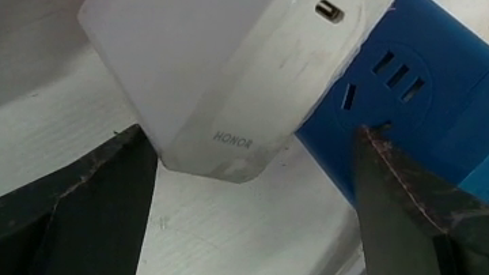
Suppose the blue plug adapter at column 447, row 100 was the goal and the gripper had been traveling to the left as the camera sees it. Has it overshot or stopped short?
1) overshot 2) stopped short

1

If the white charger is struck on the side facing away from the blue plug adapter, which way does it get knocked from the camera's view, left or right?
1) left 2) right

2

